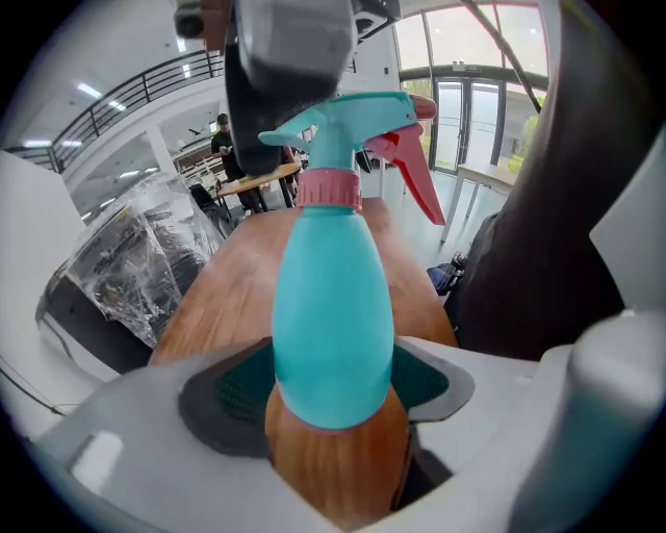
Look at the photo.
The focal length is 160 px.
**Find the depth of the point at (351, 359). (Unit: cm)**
Approx. 7.1 cm.

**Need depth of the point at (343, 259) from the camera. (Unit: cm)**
Approx. 7.8 cm.

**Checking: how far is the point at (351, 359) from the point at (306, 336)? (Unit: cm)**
Approx. 2.6 cm.

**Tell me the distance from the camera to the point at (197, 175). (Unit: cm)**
Approx. 239.5 cm.

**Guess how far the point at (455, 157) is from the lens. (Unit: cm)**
Approx. 294.0 cm.

